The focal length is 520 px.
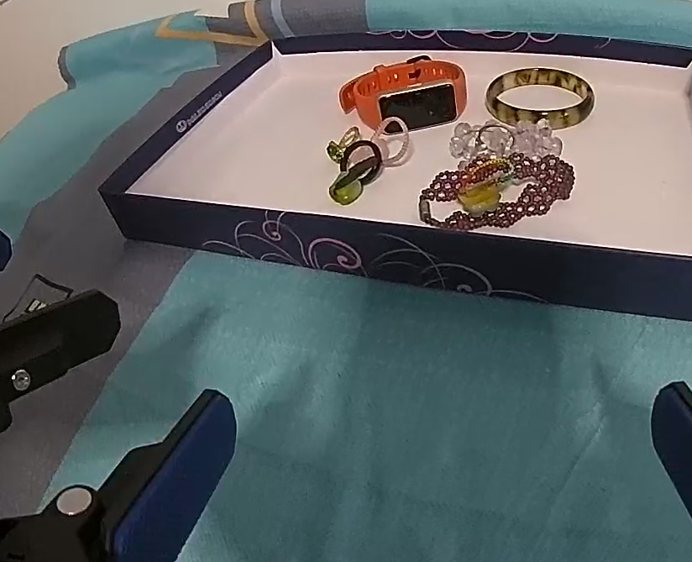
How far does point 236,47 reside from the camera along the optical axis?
0.44 m

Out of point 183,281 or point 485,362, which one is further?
point 183,281

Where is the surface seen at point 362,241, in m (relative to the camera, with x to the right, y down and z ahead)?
(0.006, -0.014, 0.187)

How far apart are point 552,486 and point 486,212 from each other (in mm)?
116

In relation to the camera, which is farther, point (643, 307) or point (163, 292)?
point (163, 292)

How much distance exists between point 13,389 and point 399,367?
120mm

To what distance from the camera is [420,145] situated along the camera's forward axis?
25.9 centimetres

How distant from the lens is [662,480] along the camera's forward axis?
0.12 m

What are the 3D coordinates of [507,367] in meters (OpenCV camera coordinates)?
(0.052, 0.029, 0.161)

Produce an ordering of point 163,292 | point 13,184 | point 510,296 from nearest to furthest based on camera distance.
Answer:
point 510,296 → point 163,292 → point 13,184

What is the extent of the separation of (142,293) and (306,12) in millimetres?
285

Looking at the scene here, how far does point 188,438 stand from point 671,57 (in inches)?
12.12

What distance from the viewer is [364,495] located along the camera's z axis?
143 mm

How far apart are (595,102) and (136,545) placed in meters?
0.29

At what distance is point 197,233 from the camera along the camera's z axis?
0.23 m

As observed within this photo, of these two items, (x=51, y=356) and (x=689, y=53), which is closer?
(x=51, y=356)

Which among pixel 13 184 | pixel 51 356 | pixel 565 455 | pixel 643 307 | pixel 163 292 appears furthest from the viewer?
pixel 13 184

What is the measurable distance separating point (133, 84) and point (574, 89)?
416mm

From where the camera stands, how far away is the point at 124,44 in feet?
1.62

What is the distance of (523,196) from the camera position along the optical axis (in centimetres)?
20.6

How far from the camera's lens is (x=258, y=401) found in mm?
176

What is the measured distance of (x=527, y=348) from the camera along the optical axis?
16.4cm

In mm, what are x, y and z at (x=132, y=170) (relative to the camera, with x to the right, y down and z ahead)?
(-121, -59, 265)
